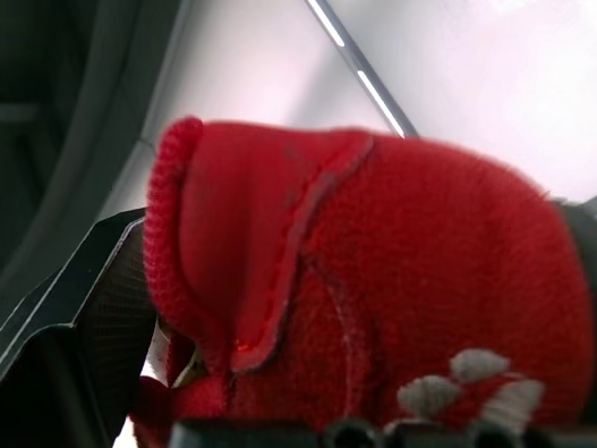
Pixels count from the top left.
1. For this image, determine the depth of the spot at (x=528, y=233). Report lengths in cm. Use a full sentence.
The estimated depth of the spot at (x=528, y=233) from the camera is 6.2 cm.
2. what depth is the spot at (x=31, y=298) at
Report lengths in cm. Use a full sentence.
Looking through the camera, the spot at (x=31, y=298) is about 6.4 cm away.
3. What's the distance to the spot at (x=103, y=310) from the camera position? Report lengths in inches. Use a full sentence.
The camera is separated from the spot at (x=103, y=310) by 2.6 in.
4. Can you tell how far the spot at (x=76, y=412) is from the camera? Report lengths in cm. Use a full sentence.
The z-distance from the camera to the spot at (x=76, y=412) is 6.5 cm.
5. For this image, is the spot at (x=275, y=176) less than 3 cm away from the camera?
No.
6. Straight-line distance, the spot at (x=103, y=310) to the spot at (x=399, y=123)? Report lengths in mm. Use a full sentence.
Measured point to point, the spot at (x=103, y=310) and the spot at (x=399, y=123) are 934 mm apart.
